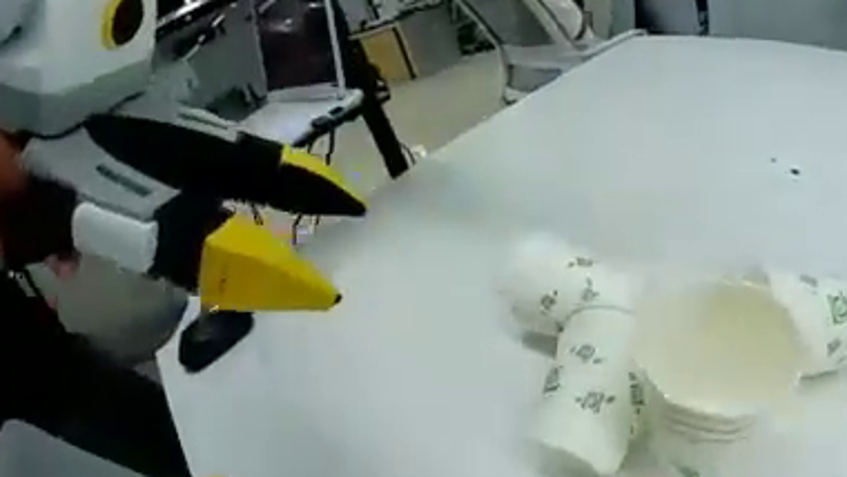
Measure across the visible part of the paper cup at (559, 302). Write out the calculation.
Real size ≈ 6.2 cm
Edges: (544, 334), (585, 253)
Size in pixels = √((585 - 544)² + (334 - 253)²) = 91 px
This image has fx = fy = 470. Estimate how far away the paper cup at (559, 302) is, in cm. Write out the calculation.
Distance from the camera = focal length · real size / size in pixels = 470 · 6.2 / 91 = 32.0 cm
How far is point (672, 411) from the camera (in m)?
0.155
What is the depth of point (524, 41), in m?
1.340
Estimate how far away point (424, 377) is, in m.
0.354
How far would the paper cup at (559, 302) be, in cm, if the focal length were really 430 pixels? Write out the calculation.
Distance from the camera = focal length · real size / size in pixels = 430 · 6.2 / 91 = 29.3 cm
